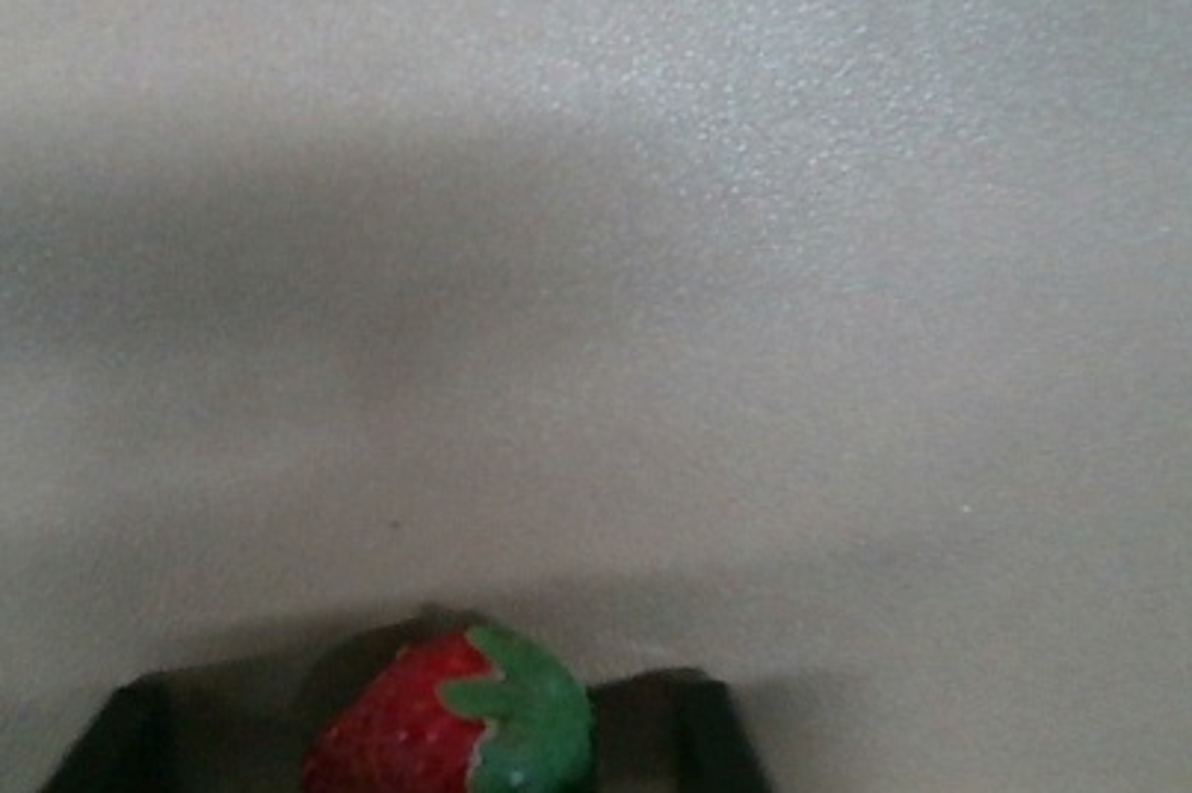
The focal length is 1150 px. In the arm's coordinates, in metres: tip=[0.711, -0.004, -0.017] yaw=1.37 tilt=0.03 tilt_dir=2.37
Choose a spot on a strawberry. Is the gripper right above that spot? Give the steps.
Strawberry: at (454, 770)
Going straight down, the gripper lands at: (423, 726)
Offset right in the picture: about 0.005 m
Offset up in the picture: about 0.009 m, ignoring height (the point only appears below the landing spot because of the viewpoint)
Picture right, in the arm's axes = (cos(yaw), sin(yaw)) = (cos(1.37), sin(1.37)) = (0.199, 0.980)
Picture up, in the arm's axes = (-sin(yaw), cos(yaw)) = (-0.980, 0.199)
Move = offset right * picture right + offset up * picture up = 0.005 * (0.199, 0.980) + 0.009 * (-0.980, 0.199) = (-0.008, 0.007) m
New position = tip + move = (0.711, -0.004) + (-0.008, 0.007) = (0.703, 0.003) m
Length of the move = sqrt((-0.008)^2 + 0.007^2) = 0.011 m
Lined up (within 0.02 m)? 0.011 < 0.02, so yes
